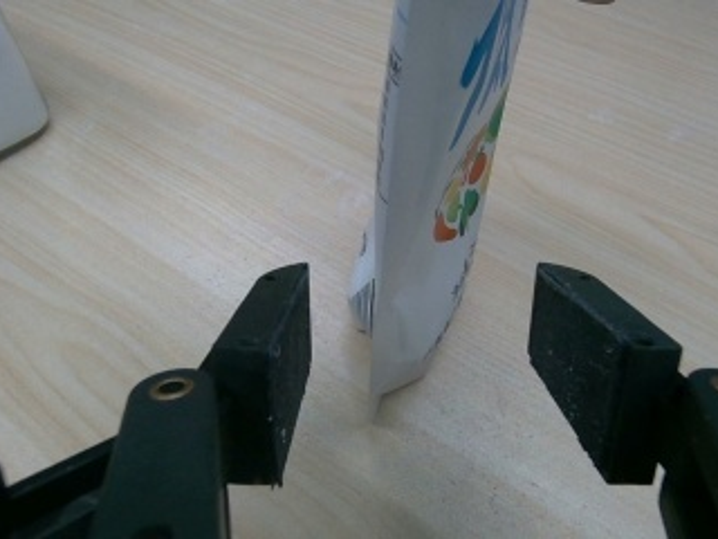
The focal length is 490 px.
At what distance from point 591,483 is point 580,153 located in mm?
172

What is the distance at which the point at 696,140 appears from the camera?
271mm

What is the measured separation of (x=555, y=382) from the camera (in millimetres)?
94

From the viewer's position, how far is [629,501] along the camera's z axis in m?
0.14

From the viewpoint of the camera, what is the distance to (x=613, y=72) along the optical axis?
31.4 centimetres

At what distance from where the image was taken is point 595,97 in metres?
0.29

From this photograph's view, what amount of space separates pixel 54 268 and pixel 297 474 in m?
0.12

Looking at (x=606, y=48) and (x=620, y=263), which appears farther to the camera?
(x=606, y=48)

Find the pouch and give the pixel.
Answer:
[443,169]

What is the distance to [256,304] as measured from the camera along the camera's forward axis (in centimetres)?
8.4

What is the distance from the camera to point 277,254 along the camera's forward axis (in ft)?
0.64

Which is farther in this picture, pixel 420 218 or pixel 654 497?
pixel 654 497

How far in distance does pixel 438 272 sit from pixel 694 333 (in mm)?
121

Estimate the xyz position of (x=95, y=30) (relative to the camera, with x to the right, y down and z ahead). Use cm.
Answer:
(-15.5, -14.1, 29.3)

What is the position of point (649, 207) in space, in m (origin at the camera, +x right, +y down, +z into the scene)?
(0.141, -0.030, 0.230)

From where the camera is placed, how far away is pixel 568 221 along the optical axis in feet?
0.72

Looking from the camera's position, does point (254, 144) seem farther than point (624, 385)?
Yes

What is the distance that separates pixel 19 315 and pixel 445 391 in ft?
0.48
